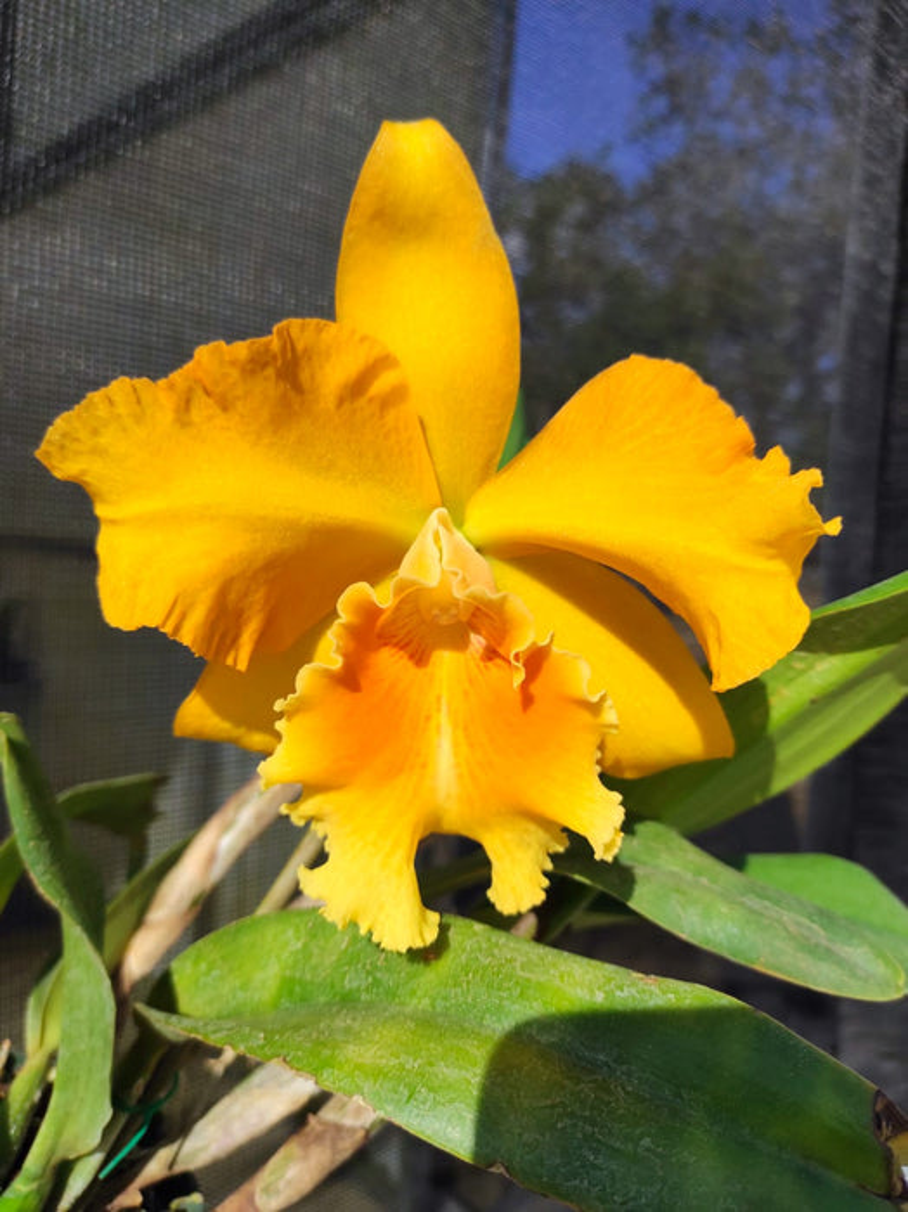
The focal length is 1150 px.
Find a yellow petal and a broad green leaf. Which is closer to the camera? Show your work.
Yellow petal: at (439, 740), depth ≈ 20.0 cm
Broad green leaf: at (544, 1063), depth ≈ 16.9 cm
Compare the depths: 16.9 < 20.0
Answer: broad green leaf
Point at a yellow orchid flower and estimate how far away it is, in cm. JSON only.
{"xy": [441, 558], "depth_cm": 20.3}
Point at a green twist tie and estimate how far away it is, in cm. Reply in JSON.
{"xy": [146, 1121], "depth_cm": 21.7}
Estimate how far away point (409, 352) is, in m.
0.203
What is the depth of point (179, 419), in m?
0.180
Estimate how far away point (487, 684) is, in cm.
20.7
